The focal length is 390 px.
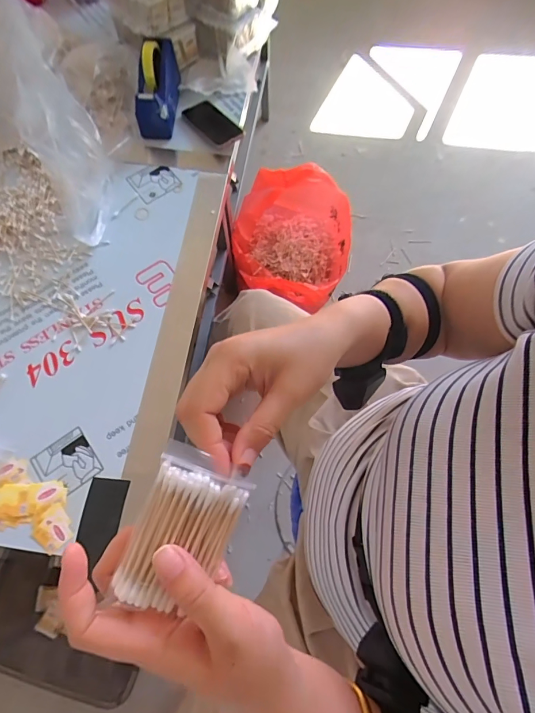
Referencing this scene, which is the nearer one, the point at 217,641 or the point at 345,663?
the point at 217,641

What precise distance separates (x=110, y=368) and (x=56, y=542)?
0.290 meters

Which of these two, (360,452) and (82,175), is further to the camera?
(82,175)

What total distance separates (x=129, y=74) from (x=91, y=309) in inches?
24.72

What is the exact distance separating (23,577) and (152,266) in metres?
0.841

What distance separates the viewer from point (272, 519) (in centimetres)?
103.4

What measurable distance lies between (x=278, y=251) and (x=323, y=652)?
3.043 ft

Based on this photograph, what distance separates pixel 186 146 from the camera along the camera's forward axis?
914mm

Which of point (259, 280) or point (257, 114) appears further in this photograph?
point (257, 114)

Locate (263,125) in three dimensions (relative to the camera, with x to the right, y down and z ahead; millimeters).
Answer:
(-18, -942, 1597)

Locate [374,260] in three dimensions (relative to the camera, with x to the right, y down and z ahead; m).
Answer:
(0.369, -0.333, 1.359)

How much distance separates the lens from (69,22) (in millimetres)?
1215

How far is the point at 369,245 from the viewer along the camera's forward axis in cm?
136.4

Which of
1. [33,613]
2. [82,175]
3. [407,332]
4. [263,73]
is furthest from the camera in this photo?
[263,73]

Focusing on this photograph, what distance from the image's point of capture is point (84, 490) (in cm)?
64.2

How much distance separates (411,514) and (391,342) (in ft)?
0.486

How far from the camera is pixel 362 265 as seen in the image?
1337mm

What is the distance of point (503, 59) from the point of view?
1.870 m

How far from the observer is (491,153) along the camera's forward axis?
74.71 inches

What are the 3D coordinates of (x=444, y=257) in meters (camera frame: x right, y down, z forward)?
(0.663, -0.370, 1.472)

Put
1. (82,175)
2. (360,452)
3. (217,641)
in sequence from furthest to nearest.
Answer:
(82,175) → (360,452) → (217,641)

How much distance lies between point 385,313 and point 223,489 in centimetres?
20.4

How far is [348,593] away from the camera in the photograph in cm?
39.1
